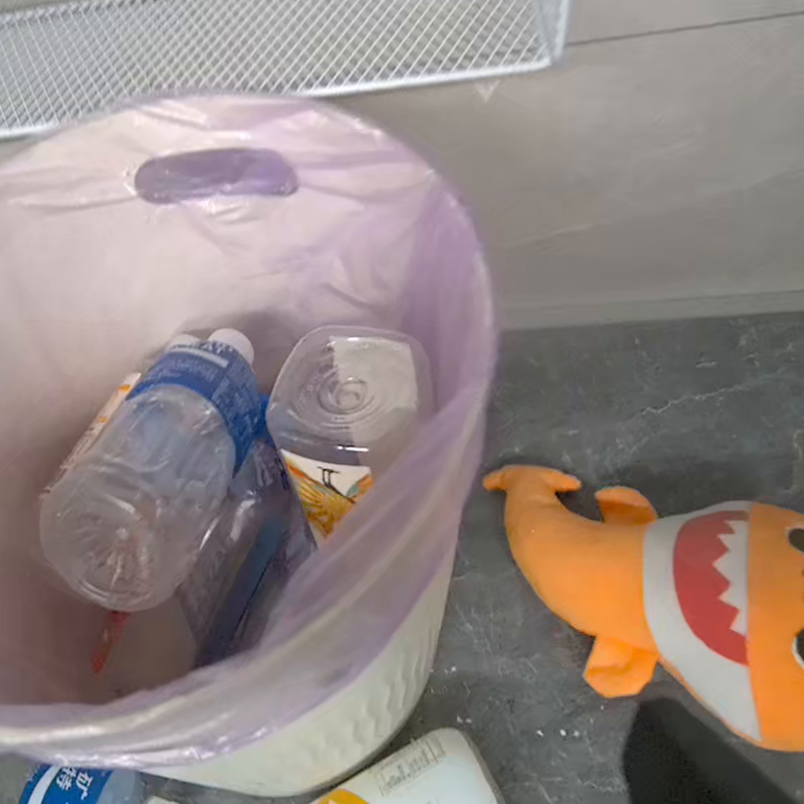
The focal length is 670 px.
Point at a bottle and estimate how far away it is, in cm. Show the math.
Position in the image: (349, 406)
Edges: (288, 469), (404, 334)
Size in the image = sqrt((404 - 288)^2 + (469 - 334)^2) = 178 px
Physical size: about 7.3 cm
Distance from the camera = focal length * physical size / size in the image = 670 * 7.3 / 178 = 27.5 cm
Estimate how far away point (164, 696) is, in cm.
16.4
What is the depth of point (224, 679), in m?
0.165
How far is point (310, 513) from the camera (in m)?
0.315
